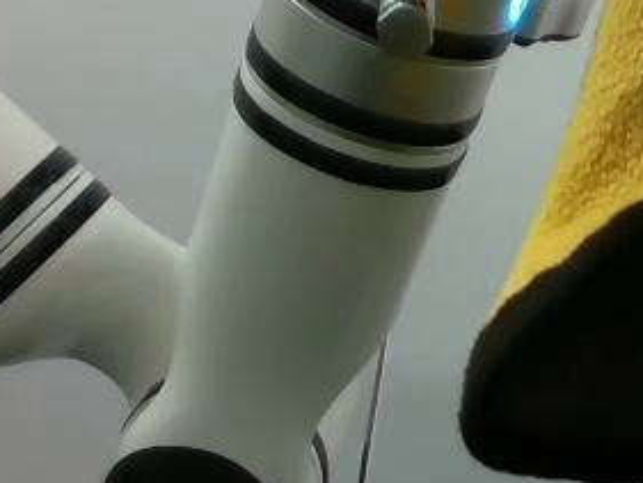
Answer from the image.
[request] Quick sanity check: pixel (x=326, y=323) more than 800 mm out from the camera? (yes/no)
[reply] no
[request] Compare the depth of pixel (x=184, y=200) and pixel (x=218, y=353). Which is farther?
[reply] pixel (x=184, y=200)
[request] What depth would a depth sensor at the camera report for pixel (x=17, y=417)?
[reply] approximately 728 mm
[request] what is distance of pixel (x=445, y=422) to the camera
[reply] approximately 761 mm
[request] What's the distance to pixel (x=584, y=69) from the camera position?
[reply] approximately 753 mm
